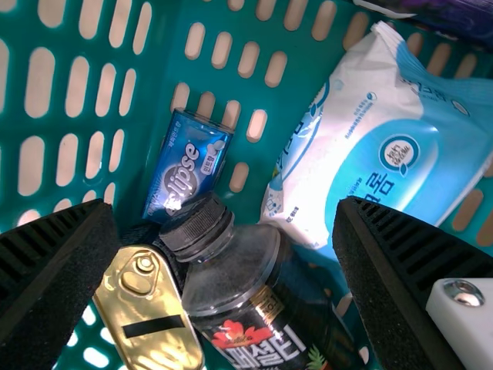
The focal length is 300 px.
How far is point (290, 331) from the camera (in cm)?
15.5
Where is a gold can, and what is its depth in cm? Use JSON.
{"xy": [150, 309], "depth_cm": 18.6}
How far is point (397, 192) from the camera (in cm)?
16.3
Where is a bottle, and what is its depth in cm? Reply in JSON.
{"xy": [250, 296], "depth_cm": 14.9}
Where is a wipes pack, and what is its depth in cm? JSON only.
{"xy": [377, 139], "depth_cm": 15.8}
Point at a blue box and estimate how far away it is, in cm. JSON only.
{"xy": [186, 165], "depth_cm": 18.4}
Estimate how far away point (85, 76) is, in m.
0.13
